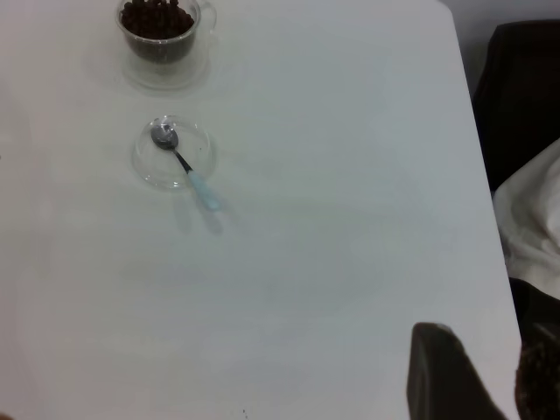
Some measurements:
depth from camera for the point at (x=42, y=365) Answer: 0.437 m
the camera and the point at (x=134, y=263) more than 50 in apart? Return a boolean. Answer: false
